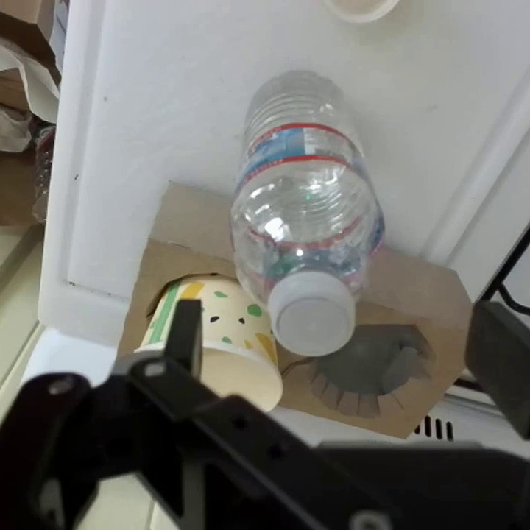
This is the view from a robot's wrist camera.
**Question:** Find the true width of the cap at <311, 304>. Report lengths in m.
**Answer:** About 0.027 m

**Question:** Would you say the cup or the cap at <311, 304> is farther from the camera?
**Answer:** The cup

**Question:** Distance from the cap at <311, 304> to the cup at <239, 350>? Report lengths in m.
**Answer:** About 0.119 m

